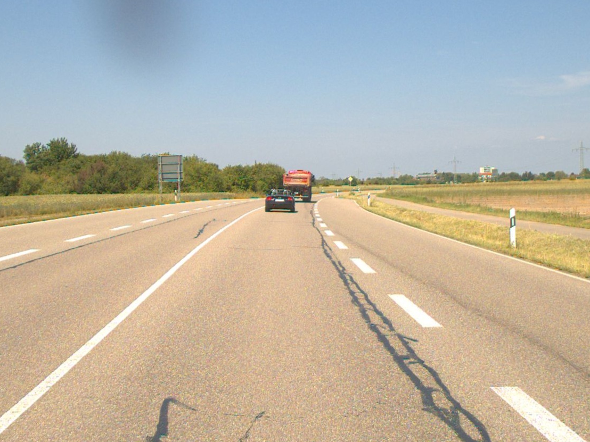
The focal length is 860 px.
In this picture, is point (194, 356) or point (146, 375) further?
point (194, 356)

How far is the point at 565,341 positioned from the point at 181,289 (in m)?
5.97

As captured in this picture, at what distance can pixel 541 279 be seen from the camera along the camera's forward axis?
14929 millimetres

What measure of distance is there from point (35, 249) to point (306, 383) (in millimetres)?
14411

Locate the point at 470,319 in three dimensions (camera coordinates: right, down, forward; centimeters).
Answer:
(209, 112, 1031)

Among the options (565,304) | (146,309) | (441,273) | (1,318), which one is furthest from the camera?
(441,273)

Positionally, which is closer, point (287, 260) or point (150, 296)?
point (150, 296)

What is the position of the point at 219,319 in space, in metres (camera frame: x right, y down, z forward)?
(-0.87, 1.08, 10.03)

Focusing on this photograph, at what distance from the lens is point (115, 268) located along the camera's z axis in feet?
52.0

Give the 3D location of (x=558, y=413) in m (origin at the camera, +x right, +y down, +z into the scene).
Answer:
(1.80, 1.25, 5.93)

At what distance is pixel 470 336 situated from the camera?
9.03 metres

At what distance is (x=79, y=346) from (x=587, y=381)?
4547 millimetres

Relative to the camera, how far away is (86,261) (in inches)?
677

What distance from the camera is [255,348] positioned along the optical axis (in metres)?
8.29

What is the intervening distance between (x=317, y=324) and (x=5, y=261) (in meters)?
9.35

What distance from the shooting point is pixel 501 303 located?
38.2 feet

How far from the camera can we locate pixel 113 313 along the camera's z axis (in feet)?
34.1

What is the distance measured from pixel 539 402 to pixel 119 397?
9.97ft

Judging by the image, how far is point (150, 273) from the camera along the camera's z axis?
49.4ft

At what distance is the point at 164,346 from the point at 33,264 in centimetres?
881

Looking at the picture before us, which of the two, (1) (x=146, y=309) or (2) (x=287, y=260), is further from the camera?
(2) (x=287, y=260)

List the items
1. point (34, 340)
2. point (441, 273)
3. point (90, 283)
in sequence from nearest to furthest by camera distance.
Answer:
1. point (34, 340)
2. point (90, 283)
3. point (441, 273)

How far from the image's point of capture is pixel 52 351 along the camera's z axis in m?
7.91
